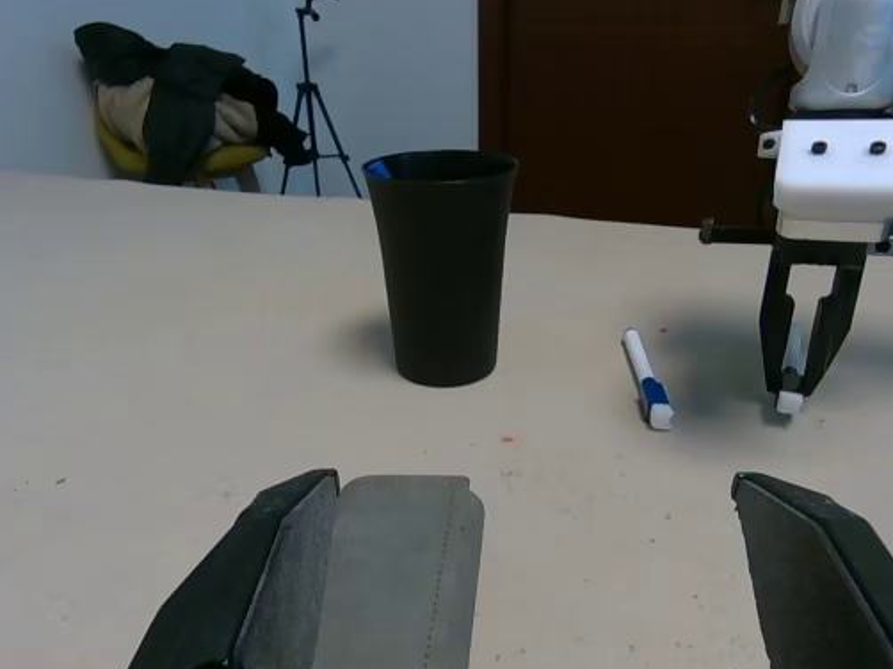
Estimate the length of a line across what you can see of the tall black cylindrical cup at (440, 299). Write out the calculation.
True size: about 13.0 cm
Opposite edges: (440, 152), (440, 385)
Size in pixels = 385 - 152 = 233 px
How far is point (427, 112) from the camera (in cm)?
219.3
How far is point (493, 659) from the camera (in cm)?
23.1
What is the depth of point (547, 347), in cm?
43.4
